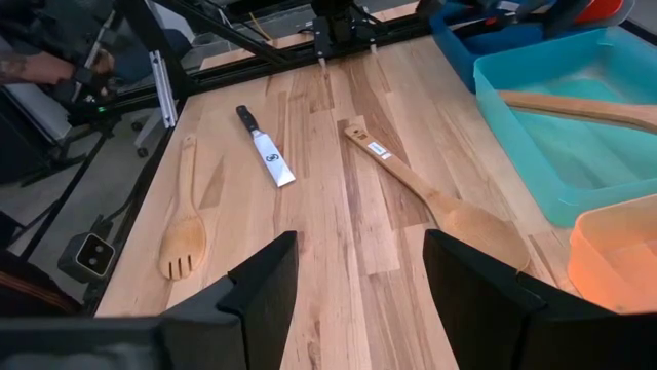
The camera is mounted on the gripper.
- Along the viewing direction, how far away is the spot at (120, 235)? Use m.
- Approximately 0.459 meters
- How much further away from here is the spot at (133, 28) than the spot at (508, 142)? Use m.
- Approximately 0.211 meters
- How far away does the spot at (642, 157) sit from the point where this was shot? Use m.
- Approximately 0.365 meters
